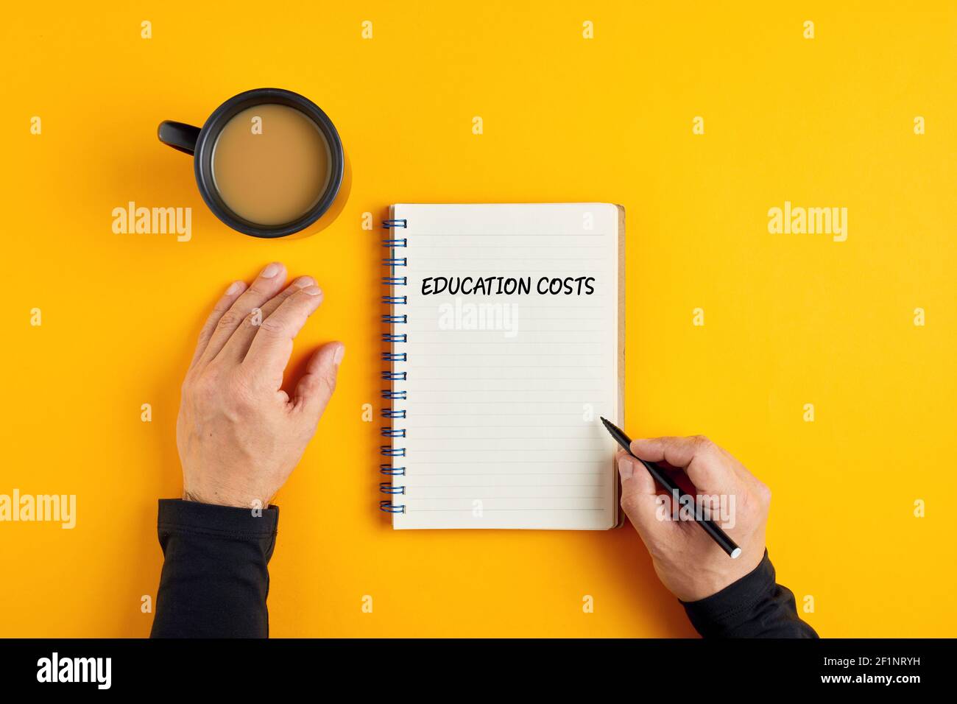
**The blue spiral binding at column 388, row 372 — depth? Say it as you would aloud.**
Twenty-three inches

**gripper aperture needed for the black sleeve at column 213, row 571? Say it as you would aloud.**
Three inches

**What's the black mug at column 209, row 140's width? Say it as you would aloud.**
Three inches

